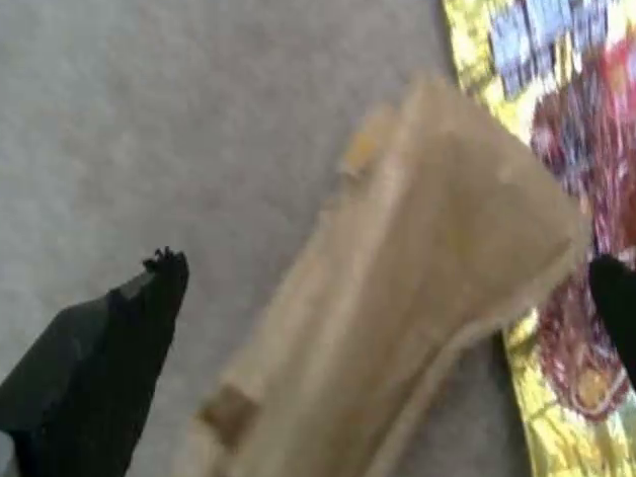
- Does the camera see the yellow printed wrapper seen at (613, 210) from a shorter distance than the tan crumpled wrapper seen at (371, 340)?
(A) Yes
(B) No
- (B)
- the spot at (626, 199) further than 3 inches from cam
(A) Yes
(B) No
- (A)
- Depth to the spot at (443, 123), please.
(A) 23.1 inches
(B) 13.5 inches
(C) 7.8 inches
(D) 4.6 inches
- (D)
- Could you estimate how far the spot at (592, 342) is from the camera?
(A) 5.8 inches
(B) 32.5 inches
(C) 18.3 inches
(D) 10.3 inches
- (A)
